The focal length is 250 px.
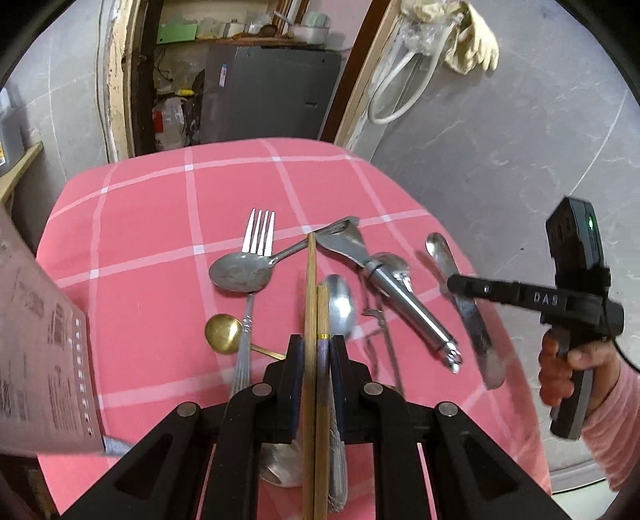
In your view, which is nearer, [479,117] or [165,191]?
[165,191]

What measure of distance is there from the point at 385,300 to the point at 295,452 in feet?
0.463

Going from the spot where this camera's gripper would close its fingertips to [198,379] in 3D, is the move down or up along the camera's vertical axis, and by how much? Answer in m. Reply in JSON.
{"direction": "down", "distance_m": 0.030}

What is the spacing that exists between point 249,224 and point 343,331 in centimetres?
12.3

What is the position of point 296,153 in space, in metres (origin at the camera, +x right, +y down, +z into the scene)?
(-0.025, -0.158, 0.282)

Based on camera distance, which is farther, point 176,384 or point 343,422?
point 176,384

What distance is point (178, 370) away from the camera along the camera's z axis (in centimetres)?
13.6

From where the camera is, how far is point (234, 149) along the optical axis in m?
0.258

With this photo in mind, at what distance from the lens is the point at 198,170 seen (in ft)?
0.729

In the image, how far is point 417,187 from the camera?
27.81 inches

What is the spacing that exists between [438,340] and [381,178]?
0.232m

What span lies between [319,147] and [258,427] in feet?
1.099

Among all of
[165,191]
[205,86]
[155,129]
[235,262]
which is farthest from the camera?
[155,129]

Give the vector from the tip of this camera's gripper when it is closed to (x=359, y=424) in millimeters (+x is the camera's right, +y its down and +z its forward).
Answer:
(14, 12, -62)

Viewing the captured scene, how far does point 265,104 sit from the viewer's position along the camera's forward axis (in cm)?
81.1

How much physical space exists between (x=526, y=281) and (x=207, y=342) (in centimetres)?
68.9

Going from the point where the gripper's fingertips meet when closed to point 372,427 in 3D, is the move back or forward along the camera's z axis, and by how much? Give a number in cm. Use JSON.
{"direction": "back", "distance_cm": 6.4}

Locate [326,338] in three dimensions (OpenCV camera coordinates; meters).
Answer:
(0.005, 0.030, 0.122)

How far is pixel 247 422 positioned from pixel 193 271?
0.483 ft

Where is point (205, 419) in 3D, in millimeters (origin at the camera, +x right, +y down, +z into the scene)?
(-37, 47, 66)

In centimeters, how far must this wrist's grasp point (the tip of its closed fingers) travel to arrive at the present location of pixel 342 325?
4.8

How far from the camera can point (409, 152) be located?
0.685 meters

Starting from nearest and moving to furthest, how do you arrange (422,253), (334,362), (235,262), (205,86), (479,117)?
(334,362) → (235,262) → (422,253) → (479,117) → (205,86)

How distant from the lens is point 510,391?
181 mm

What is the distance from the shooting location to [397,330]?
191 mm

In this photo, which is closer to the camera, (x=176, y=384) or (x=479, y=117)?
(x=176, y=384)

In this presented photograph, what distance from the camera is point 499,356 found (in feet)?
0.660
